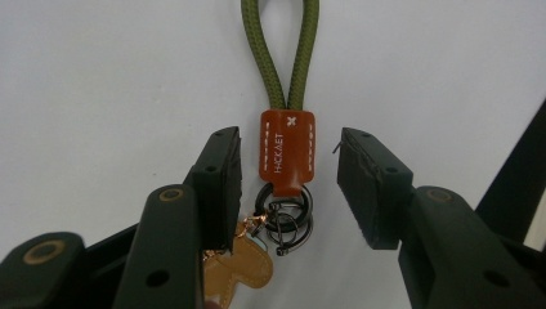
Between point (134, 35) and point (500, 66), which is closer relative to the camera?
point (134, 35)

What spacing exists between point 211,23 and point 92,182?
9.0cm

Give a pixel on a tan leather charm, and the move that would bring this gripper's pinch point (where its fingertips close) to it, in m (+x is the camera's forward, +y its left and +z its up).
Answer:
(242, 271), offset (0.028, 0.020, -0.061)

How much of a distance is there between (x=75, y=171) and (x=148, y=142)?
0.116 ft

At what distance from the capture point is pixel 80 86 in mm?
120

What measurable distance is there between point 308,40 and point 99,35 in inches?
3.50

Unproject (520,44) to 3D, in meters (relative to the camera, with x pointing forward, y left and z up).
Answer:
(0.143, -0.128, 0.057)

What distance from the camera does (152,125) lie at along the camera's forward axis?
0.415 ft

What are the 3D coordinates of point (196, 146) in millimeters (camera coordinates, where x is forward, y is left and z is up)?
(130, 36, 4)

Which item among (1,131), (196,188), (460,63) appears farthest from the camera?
(460,63)

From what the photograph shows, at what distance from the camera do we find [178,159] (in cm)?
13.0

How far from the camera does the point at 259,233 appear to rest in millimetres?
139

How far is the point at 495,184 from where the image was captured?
15.6 centimetres

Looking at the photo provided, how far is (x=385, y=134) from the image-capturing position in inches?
5.59

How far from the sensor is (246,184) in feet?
0.448

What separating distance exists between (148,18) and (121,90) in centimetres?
3.3

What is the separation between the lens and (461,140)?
5.84 inches

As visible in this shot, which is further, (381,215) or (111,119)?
(111,119)
